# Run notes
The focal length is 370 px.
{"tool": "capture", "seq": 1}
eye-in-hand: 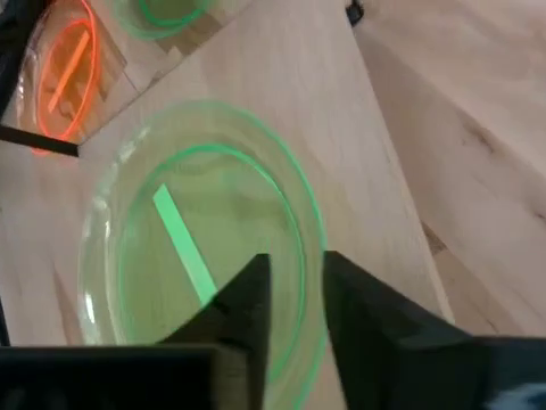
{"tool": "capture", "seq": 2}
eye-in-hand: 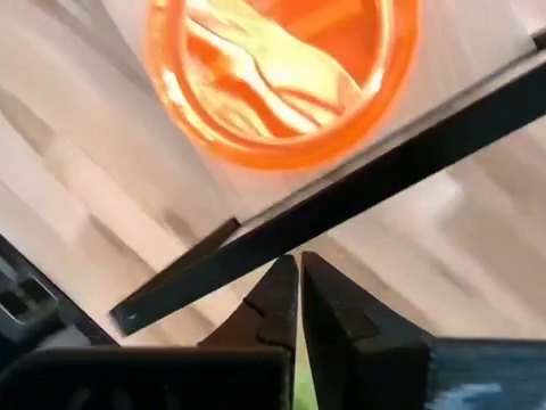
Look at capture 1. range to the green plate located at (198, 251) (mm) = 179
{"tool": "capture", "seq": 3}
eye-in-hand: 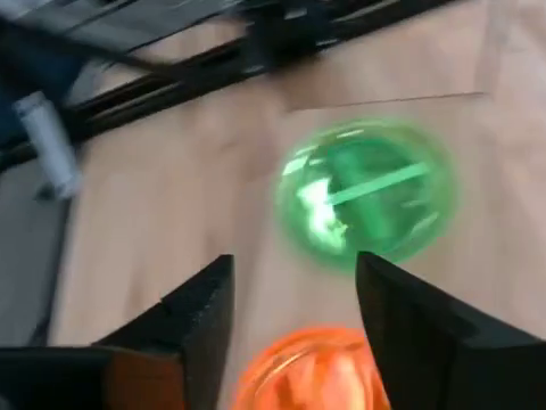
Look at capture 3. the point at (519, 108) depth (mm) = 393
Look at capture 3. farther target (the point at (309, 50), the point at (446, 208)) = point at (309, 50)
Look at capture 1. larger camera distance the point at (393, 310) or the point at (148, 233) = point at (148, 233)
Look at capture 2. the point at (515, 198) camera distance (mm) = 258
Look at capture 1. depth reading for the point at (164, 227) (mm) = 195
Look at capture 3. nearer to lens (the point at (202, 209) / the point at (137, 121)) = point at (202, 209)
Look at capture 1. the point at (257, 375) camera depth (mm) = 72
